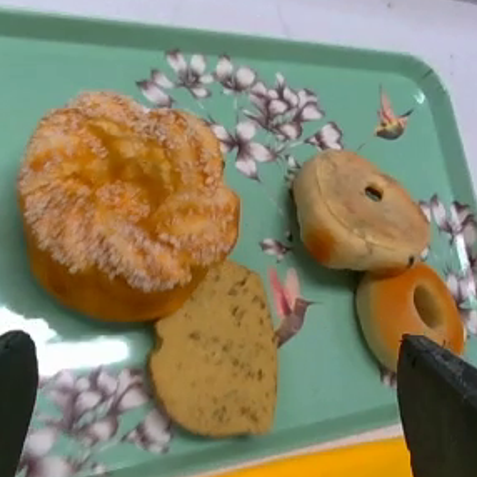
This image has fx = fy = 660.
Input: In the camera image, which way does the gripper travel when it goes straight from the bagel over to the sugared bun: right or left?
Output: left
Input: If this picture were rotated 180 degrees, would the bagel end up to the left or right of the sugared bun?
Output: left
